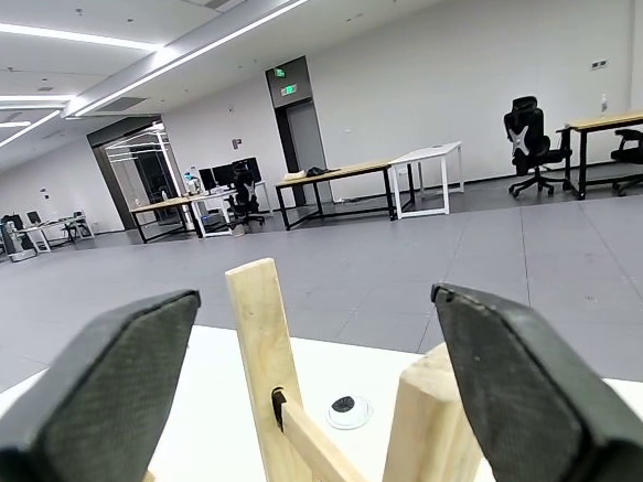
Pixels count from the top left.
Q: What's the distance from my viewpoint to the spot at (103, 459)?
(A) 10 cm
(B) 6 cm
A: (B)
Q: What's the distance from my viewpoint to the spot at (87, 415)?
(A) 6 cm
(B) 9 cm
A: (A)
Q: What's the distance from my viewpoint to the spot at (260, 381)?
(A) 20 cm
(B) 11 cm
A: (A)
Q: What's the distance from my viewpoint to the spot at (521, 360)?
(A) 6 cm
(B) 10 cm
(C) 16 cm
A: (A)
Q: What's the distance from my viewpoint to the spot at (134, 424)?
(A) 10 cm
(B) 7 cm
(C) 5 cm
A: (B)
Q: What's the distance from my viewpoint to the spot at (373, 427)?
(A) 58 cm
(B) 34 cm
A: (B)
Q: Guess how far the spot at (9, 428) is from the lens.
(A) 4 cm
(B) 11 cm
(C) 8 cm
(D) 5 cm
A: (D)
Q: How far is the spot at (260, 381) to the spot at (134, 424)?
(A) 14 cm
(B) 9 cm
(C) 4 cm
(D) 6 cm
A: (A)
